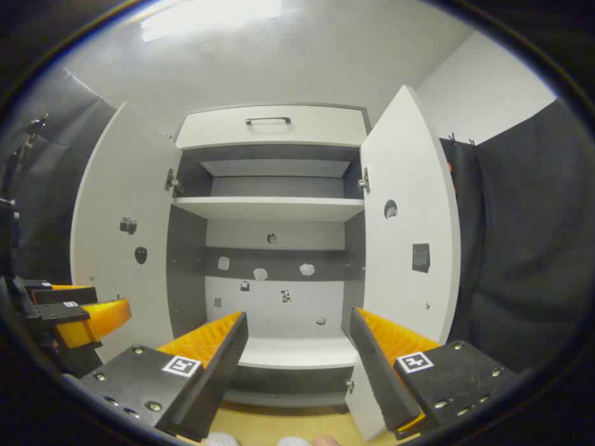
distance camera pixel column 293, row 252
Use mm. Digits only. 686
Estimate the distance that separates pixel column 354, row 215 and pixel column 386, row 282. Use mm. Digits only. 284
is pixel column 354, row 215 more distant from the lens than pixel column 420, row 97 no
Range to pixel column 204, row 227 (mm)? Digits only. 672
